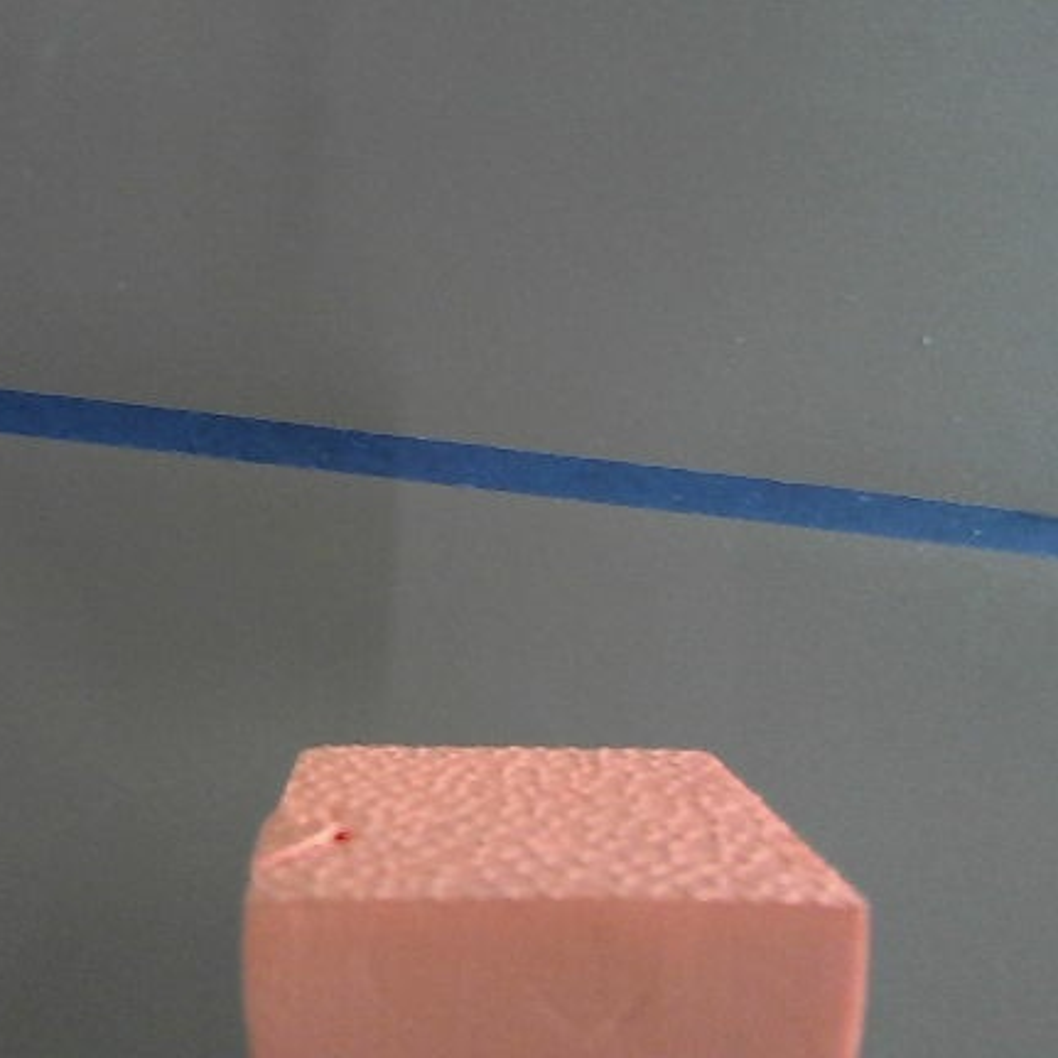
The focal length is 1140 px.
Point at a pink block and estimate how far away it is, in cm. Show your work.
Position in the image: (457, 899)
Endpoints: (246, 902), (865, 902)
Apparent span = 865 − 246 = 619 px
Physical span ≈ 5.0 cm
Depth = focal length × physical span ÷ apparent span = 1140 × 5.0 ÷ 619 = 9.2 cm
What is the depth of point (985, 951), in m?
0.252
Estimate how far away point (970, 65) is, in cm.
24.7
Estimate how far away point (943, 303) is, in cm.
24.8
